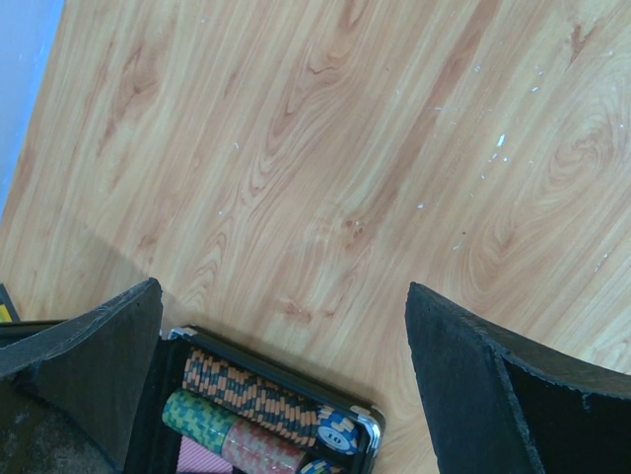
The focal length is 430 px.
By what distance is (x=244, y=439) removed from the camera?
35.6cm

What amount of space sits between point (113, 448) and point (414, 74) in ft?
1.020

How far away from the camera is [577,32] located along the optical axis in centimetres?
28.7

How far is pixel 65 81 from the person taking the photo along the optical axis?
47.6cm

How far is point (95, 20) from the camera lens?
45.4 centimetres

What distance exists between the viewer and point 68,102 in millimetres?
476

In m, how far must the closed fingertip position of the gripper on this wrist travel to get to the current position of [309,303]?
0.226

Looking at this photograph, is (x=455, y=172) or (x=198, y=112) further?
(x=198, y=112)

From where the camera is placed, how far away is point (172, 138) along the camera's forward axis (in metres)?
0.421

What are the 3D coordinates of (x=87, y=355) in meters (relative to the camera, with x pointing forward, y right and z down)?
(0.089, -0.050, 0.026)

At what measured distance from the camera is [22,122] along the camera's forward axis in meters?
0.505

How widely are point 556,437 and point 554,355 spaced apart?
0.080 feet

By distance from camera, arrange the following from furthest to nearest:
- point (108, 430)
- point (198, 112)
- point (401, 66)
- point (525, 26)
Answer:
1. point (198, 112)
2. point (401, 66)
3. point (525, 26)
4. point (108, 430)

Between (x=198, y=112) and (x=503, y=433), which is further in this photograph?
(x=198, y=112)

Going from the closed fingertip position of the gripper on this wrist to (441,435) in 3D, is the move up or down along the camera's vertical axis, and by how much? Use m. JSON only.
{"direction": "down", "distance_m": 0.035}

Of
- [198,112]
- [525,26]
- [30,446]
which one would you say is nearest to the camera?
[30,446]

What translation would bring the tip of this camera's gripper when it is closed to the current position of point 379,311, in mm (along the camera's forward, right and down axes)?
(199, 63, 41)

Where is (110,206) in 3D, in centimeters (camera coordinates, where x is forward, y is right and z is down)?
(45.8, -22.8, -3.3)

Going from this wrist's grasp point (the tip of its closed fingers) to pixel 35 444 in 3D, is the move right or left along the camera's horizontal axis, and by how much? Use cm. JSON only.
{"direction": "left", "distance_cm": 3.7}

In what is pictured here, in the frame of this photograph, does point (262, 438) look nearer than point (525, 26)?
No

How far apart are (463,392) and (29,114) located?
590 mm

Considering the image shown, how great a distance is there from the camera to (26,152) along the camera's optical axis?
51.0 cm

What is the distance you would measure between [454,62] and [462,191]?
93 mm

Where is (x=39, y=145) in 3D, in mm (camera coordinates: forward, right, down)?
(500, -339, -112)

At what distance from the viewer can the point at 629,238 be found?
28.2 cm

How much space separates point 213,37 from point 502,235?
1.007ft

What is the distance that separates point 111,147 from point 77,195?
0.254 feet
